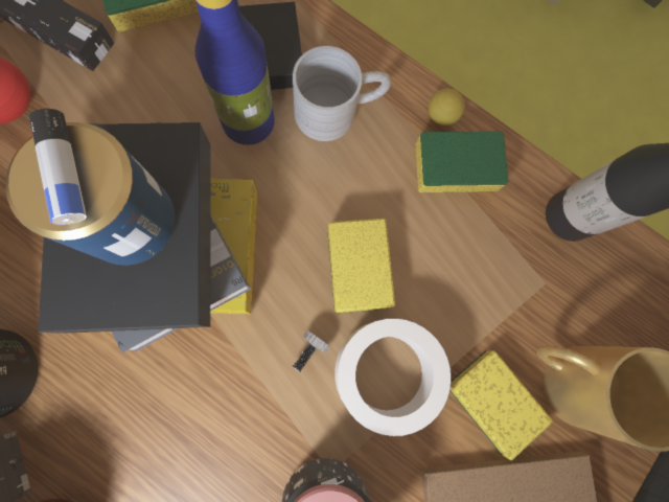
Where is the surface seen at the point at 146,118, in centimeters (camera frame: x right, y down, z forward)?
(-21.1, -14.8, 55.8)

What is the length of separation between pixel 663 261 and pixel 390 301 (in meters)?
0.325

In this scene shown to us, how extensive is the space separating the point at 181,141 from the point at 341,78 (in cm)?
21.2

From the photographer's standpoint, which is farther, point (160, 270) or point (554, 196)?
point (554, 196)

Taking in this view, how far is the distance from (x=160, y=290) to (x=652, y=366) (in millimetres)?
452

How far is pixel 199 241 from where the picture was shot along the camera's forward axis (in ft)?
1.329

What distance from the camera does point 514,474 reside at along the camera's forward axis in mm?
494

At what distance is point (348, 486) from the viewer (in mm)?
427

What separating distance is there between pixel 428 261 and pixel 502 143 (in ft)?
0.500

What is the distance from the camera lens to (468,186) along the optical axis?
543mm

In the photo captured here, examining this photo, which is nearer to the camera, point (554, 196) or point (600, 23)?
point (554, 196)

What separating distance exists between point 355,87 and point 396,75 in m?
0.087

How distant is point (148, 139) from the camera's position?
1.368 feet

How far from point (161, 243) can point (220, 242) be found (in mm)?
74

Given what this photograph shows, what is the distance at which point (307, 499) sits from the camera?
407 millimetres

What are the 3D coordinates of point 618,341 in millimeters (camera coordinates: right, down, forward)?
(311, 99, 545)

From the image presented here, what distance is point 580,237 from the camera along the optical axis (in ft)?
1.782

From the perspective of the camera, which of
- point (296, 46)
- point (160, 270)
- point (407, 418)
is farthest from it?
point (296, 46)

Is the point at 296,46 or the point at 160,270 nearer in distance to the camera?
the point at 160,270

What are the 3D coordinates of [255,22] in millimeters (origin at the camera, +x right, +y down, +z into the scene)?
(-88, -254, 554)

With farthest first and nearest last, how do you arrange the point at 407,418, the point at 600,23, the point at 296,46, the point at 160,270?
the point at 600,23, the point at 296,46, the point at 407,418, the point at 160,270

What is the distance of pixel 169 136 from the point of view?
1.373 ft

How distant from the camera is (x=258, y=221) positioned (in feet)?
1.787
